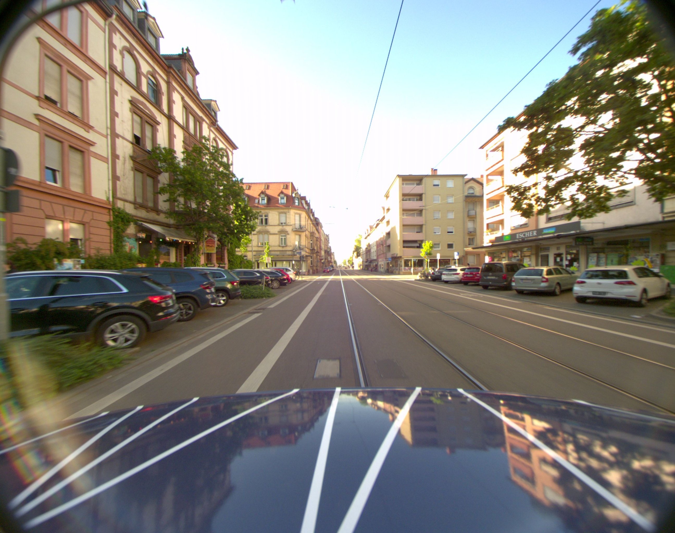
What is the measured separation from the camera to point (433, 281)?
24.1 m

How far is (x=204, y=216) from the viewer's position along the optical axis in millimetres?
18310

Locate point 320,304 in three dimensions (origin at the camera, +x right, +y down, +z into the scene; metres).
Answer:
(-0.83, 1.60, 10.62)

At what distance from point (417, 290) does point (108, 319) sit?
15.1 metres

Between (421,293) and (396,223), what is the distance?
32143 mm

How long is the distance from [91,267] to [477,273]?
2250 centimetres

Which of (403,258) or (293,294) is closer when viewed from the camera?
(293,294)

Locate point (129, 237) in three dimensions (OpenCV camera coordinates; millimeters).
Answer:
(-12422, -1868, 14075)

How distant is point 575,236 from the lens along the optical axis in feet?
51.0

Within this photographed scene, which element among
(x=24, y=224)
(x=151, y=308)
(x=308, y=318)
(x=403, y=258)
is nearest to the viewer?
(x=151, y=308)

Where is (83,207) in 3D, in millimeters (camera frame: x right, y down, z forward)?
(-12462, -3006, 11550)

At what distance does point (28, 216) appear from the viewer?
947 cm

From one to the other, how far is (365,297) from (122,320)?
393 inches

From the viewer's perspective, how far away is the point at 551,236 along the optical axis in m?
19.5

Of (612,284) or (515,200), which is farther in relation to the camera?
(515,200)

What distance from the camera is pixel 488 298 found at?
12339 mm

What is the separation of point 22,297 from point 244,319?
5.09 meters

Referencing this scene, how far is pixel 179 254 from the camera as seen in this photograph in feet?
58.9

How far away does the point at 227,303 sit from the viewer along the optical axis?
9798 mm

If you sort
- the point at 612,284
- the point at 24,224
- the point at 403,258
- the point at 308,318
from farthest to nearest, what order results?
the point at 403,258 → the point at 24,224 → the point at 612,284 → the point at 308,318

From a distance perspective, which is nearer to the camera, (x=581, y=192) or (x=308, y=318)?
(x=308, y=318)

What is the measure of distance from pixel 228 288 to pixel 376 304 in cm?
622

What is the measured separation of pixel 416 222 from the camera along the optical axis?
42.0m
